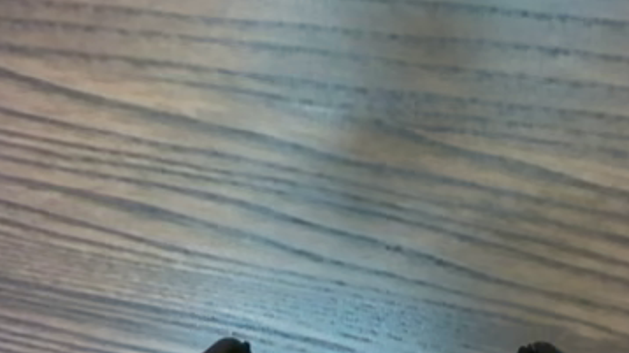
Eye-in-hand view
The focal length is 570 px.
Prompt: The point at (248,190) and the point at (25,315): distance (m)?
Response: Approximately 0.090 metres

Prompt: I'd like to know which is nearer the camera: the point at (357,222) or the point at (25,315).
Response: The point at (357,222)

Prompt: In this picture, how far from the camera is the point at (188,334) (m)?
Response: Approximately 0.193 metres

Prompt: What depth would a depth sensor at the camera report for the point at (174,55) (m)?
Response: Approximately 0.170 metres

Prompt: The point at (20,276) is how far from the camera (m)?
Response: Approximately 0.198 metres

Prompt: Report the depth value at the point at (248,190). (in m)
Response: Approximately 0.177 metres

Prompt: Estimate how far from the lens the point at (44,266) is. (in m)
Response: Approximately 0.196 metres

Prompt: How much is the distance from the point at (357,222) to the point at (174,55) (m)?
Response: Approximately 0.073 metres

